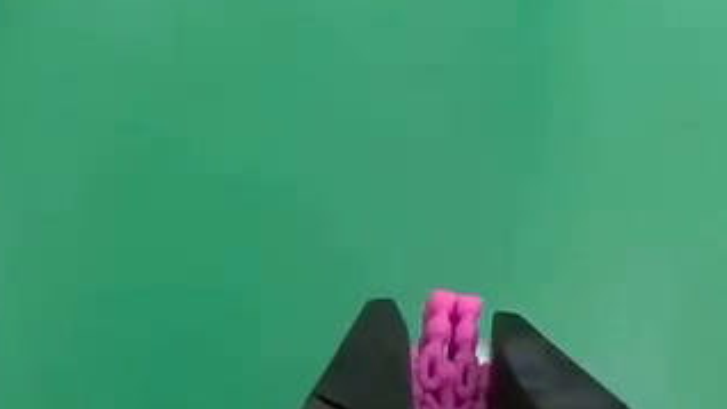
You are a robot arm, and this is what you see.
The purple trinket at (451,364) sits 96mm from the camera.
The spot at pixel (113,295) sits 166mm from the camera.
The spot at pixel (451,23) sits 201mm from the camera.
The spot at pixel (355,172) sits 179mm from the camera.
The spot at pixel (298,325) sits 160mm from the camera.
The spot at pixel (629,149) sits 178mm from the camera.
